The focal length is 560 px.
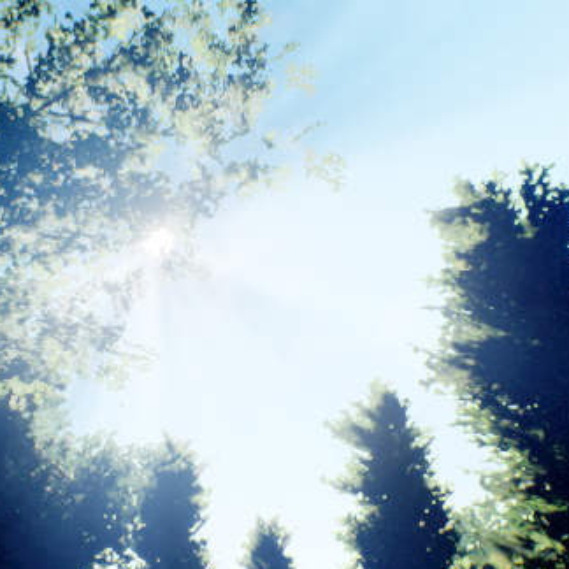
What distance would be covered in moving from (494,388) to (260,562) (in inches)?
1310

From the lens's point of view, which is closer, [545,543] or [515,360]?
[545,543]

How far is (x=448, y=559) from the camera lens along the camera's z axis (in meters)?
36.3

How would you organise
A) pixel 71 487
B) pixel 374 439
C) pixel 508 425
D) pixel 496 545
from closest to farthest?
pixel 496 545, pixel 508 425, pixel 71 487, pixel 374 439

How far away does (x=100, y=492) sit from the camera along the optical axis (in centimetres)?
3383

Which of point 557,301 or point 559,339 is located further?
point 557,301

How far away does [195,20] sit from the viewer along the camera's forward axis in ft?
40.6

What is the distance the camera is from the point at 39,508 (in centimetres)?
3215

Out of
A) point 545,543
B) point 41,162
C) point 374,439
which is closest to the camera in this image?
point 41,162

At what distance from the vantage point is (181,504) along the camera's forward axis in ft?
114

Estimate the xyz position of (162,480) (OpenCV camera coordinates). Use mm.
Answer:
(-7769, 12262, 33823)

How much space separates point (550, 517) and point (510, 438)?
1.76 metres

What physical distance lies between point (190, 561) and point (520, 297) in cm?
2691

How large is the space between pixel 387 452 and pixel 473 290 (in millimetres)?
26388

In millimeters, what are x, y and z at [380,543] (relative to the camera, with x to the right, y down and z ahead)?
(5789, 16445, 35823)

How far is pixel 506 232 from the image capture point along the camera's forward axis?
14867 mm

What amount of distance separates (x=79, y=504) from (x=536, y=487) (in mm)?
29331

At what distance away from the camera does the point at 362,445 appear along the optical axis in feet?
135

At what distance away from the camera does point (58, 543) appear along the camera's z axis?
3097 cm

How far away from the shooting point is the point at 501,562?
1136 centimetres

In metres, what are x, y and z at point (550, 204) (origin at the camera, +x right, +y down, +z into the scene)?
(6.30, -1.89, 14.67)

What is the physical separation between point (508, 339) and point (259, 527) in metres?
35.4

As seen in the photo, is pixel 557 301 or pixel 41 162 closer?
pixel 41 162
